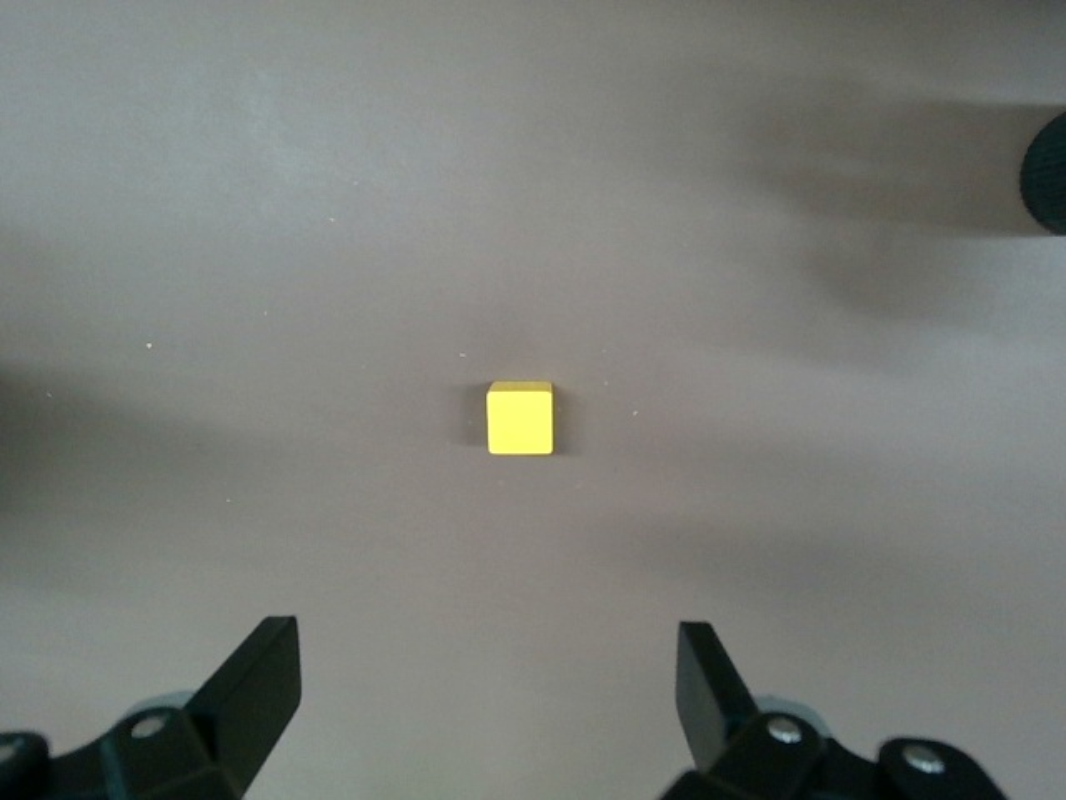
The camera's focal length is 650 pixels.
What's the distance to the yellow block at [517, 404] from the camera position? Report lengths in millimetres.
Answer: It's roughly 487 millimetres from the lens.
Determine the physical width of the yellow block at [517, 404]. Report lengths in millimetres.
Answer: Probably around 48 millimetres.
